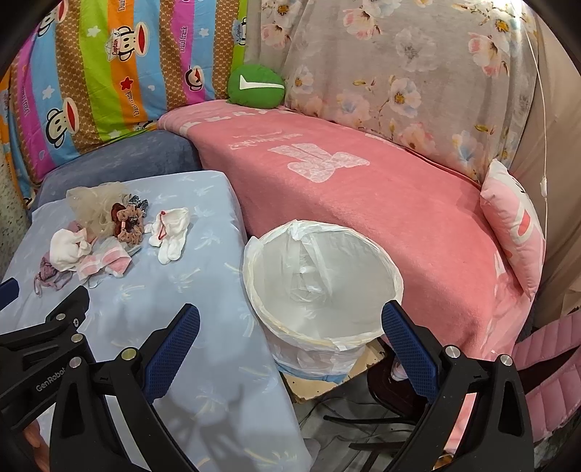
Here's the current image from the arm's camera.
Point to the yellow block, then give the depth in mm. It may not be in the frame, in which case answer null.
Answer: null
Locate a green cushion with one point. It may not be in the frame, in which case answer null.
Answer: (x=256, y=87)
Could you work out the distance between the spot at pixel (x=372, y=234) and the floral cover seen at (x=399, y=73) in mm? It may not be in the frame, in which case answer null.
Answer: 797 mm
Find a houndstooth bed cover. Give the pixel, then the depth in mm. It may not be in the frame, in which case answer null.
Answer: null
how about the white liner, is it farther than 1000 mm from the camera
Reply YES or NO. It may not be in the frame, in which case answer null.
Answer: NO
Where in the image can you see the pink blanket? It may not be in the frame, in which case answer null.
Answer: (x=363, y=189)
